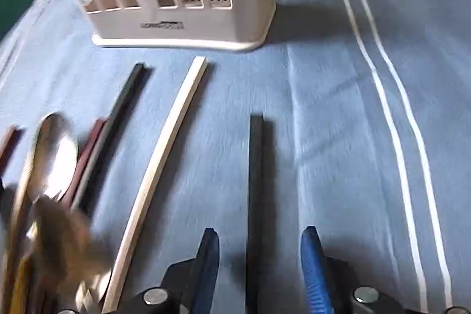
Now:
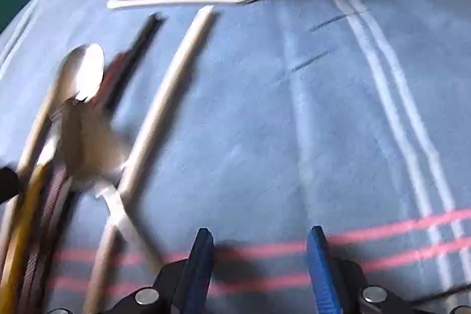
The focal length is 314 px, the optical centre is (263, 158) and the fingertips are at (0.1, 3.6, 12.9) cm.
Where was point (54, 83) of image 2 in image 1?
[31, 154]
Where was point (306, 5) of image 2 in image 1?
[322, 55]
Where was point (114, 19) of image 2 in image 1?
[99, 61]
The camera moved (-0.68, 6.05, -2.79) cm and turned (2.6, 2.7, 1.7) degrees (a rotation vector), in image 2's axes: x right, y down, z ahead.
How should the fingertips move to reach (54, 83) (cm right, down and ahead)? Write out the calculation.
Match in image 1: (31, 154)
Lens distortion: too large to triangulate
Depth: about 17.1 cm
Right of the camera: about -14.0 cm
Down from the camera: about -5.0 cm
Offset = (right, down, depth) - fingertips = (-14.0, -5.0, 17.1) - (0.1, 3.6, 12.9) = (-14.1, -8.6, 4.2) cm
Would the fingertips close on that exact spot? no
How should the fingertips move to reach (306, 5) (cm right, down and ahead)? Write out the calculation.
Match in image 1: (322, 55)
Lens distortion: too large to triangulate
Depth: about 21.9 cm
Right of the camera: about 3.3 cm
Down from the camera: about -11.7 cm
Offset = (right, down, depth) - fingertips = (3.3, -11.7, 21.9) - (0.1, 3.6, 12.9) = (3.2, -15.3, 9.0) cm
Would the fingertips close on that exact spot? no
